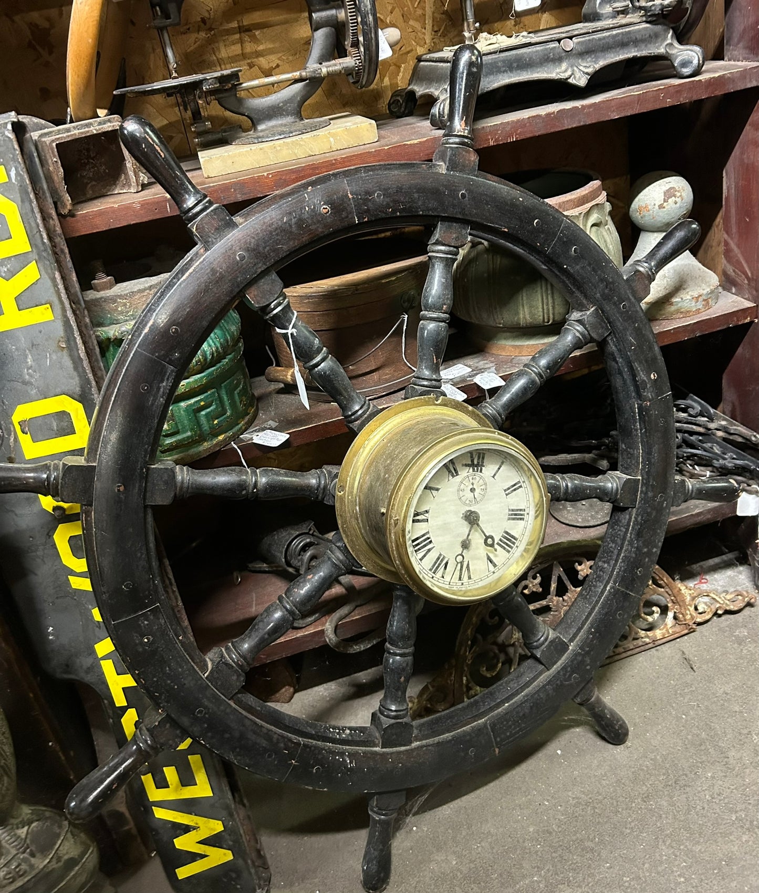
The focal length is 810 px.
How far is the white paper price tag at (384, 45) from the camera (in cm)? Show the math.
Edges: (380, 29), (381, 61)
True size: about 5.8 cm
Apparent size = sqrt((381 - 380)^2 + (61 - 29)^2) = 32 px
Distance = focal length * true size / apparent size = 810 * 5.8 / 32 = 146.8 cm
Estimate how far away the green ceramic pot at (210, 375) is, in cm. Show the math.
Edges: (146, 277), (199, 459)
True size: about 30.0 cm
Apparent size = sqrt((199 - 146)^2 + (459 - 277)^2) = 190 px
Distance = focal length * true size / apparent size = 810 * 30.0 / 190 = 127.9 cm
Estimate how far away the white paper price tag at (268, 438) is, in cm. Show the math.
Edges: (253, 434), (287, 440)
True size: about 5.7 cm
Apparent size = sqrt((287 - 253)^2 + (440 - 434)^2) = 35 px
Distance = focal length * true size / apparent size = 810 * 5.7 / 35 = 131.9 cm
